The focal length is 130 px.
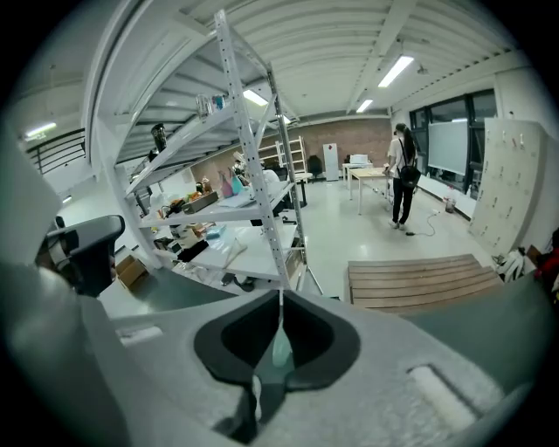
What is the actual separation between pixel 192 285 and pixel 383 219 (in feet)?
9.850

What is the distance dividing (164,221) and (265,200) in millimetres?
934

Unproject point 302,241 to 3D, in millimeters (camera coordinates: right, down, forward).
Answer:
(217, 164, 1277)

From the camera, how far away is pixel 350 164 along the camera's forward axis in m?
3.645

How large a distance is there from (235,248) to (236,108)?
0.973m

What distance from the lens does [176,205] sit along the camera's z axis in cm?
92.7

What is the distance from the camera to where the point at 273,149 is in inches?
209.77

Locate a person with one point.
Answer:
(403, 179)

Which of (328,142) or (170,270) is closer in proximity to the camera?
(170,270)

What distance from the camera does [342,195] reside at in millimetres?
3483

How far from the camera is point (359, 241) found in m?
1.736

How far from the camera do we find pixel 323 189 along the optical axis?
4.306 metres

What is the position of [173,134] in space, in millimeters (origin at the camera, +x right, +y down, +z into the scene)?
(-1201, -1019, 1065)

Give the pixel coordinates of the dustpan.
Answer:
(282, 349)

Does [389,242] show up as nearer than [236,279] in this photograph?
No

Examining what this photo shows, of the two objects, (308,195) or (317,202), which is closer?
(317,202)

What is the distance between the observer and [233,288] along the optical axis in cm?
123.9

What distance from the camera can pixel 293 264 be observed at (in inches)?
46.53

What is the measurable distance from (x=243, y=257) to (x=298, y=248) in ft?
1.459
